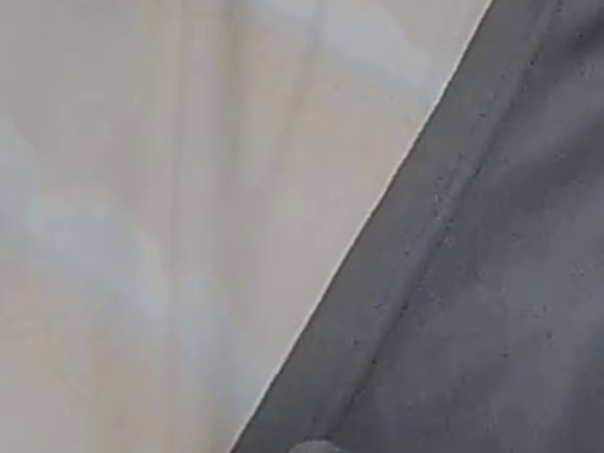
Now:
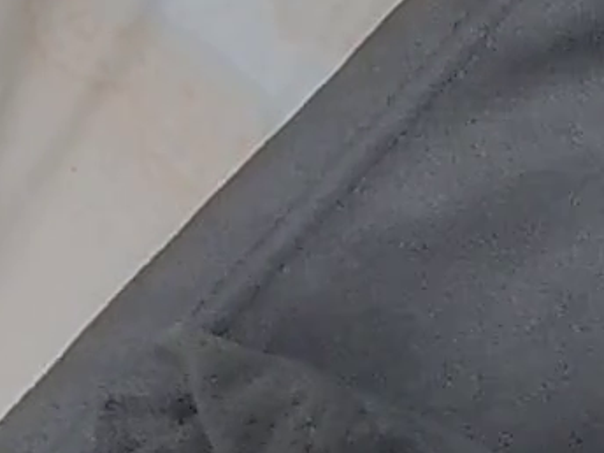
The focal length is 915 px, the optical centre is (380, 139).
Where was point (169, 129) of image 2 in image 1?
[354, 125]
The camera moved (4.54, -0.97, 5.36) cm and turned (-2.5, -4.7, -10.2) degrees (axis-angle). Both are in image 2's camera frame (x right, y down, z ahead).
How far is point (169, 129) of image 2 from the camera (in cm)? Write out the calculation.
Match in image 1: (354, 125)
Lens distortion: small
With the camera's turn undone = (354, 125) rotated by (2.5, 4.7, 10.2) degrees = (435, 87)
Disparity in x = 435 - 169 = 266 px
Pixels from centre = 435 - 380 = 55 px
Depth = (focal length · move right - pixels from centre · move ahead) / disparity = (915 · 4.54 - 55 · 5.36) / 266 = (4154.1 - 294.8) / 266 = 3859.3 / 266 = 14.5 cm
